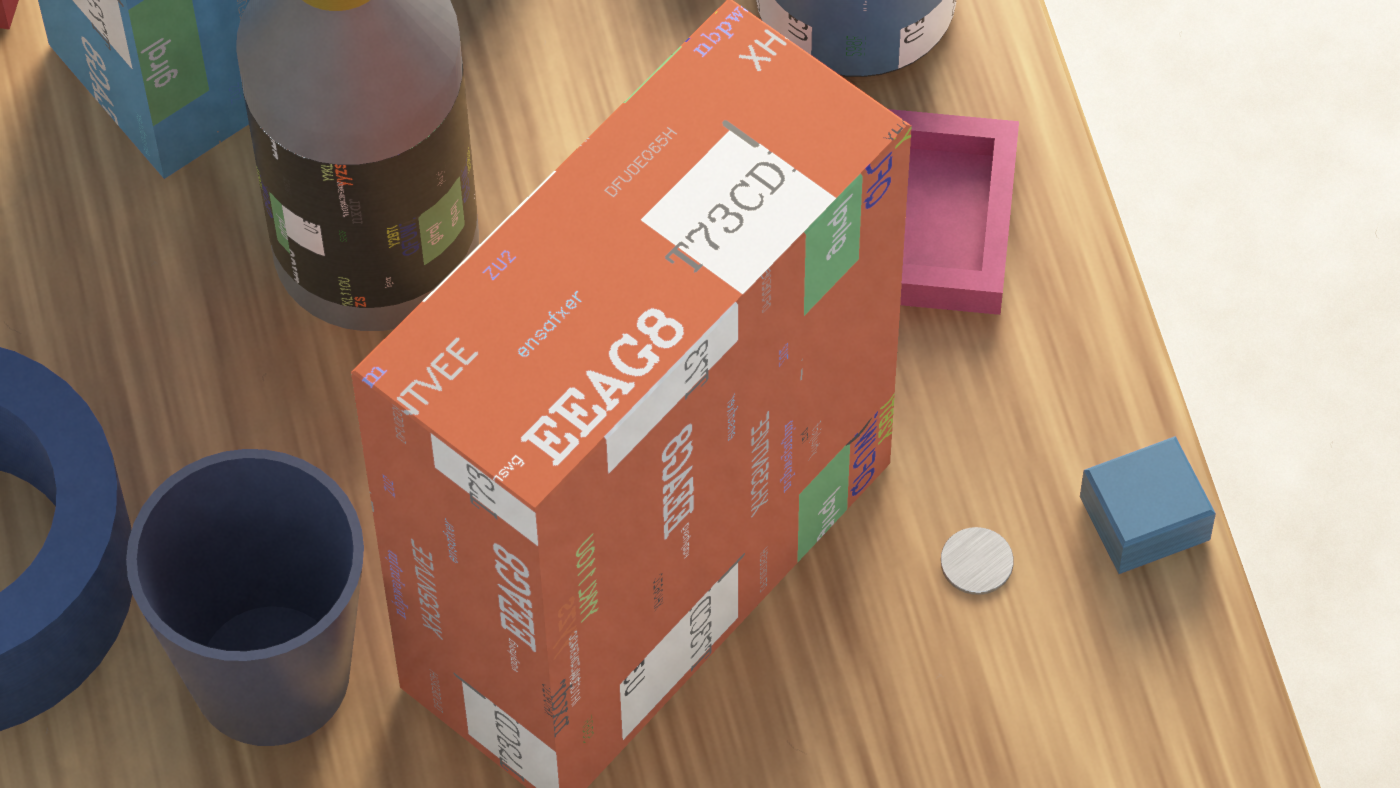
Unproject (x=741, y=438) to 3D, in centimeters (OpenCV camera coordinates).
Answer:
(1.2, 1.3, 126.6)

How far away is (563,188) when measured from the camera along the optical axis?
3.985 feet

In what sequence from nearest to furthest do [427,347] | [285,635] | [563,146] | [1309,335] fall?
1. [427,347]
2. [285,635]
3. [563,146]
4. [1309,335]

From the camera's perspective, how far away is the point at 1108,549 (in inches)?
54.26

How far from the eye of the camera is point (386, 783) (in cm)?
134.6

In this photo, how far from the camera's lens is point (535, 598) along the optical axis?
121.6cm

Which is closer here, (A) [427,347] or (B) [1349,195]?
(A) [427,347]

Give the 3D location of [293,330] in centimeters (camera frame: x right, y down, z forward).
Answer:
(-12.9, -2.0, 142.2)

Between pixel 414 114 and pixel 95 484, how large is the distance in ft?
0.48

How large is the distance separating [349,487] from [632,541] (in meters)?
0.18

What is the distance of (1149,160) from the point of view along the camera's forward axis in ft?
7.46

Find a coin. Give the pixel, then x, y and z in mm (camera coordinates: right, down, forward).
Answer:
(977,560), at (85, 51, 1379)

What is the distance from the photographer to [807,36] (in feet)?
4.75

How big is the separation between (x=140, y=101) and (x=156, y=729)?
0.20 meters

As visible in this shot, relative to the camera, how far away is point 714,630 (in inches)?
53.27

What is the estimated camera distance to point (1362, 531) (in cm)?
217.1

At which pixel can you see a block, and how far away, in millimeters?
[1147,505], 1367 millimeters

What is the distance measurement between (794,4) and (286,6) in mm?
199

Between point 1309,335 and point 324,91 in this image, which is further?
point 1309,335
